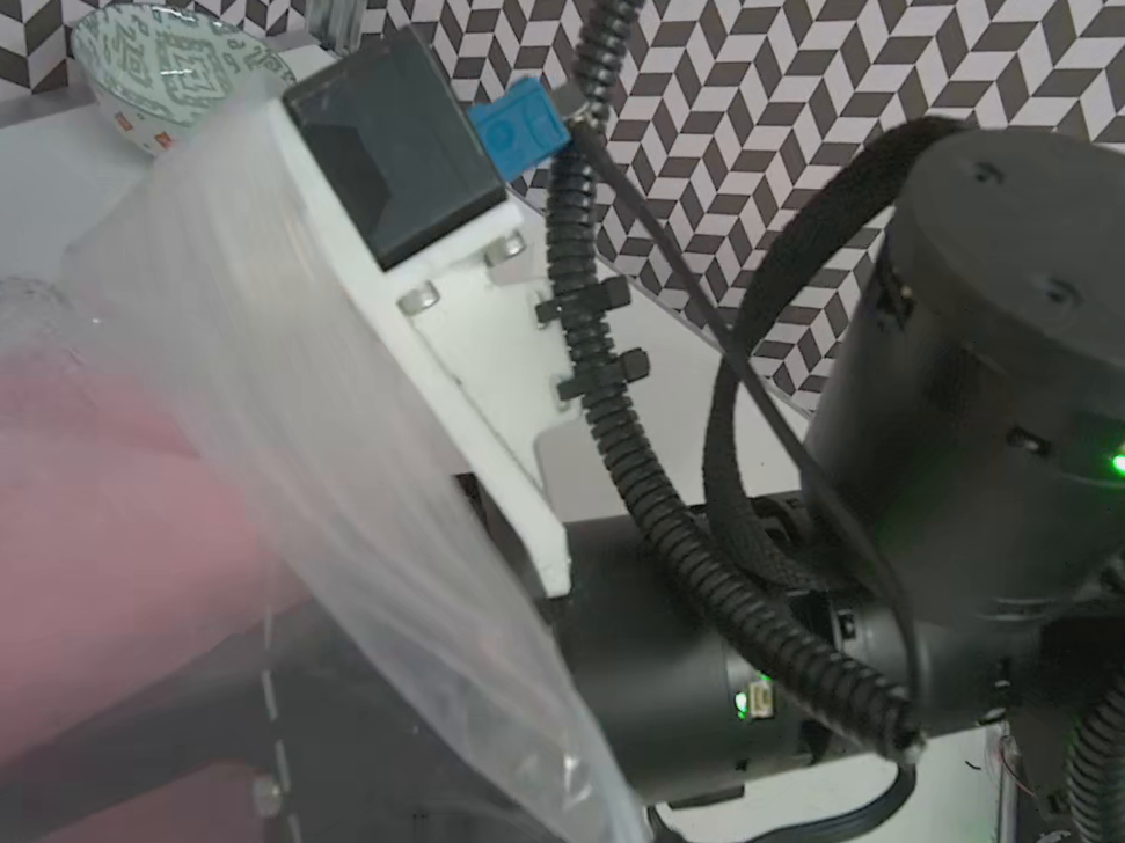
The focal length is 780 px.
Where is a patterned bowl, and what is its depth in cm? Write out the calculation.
Location: (162, 68)
Opposite edges: (94, 99), (233, 26)
Size in the image = sqrt((233 - 94)^2 + (99 - 26)^2) = 157 px
Actual size: about 10.4 cm
Depth = focal length * actual size / size in the image = 780 * 10.4 / 157 = 51.7 cm
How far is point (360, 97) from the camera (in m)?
0.127
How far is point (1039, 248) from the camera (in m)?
0.117
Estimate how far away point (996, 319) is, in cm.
11.0
